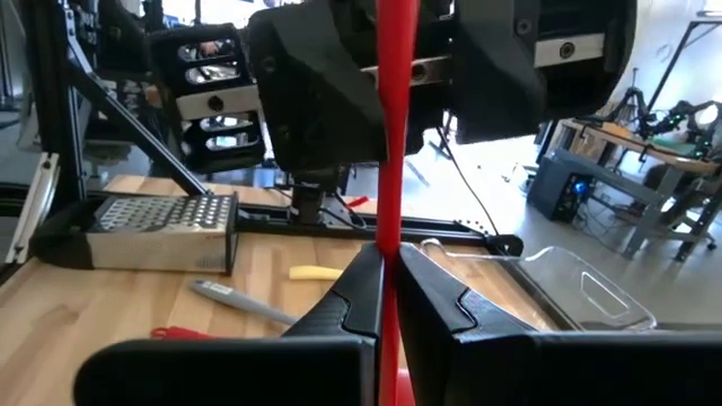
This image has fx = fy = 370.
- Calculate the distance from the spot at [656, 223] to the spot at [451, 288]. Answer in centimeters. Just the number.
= 388.7
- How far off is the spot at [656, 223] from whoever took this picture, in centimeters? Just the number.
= 306.3
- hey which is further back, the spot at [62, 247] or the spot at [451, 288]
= spot at [62, 247]
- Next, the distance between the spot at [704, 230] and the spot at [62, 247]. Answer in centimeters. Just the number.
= 418.0
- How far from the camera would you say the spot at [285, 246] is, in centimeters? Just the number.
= 60.7
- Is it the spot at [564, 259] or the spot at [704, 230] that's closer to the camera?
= spot at [564, 259]
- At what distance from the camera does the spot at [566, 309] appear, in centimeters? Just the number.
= 55.5
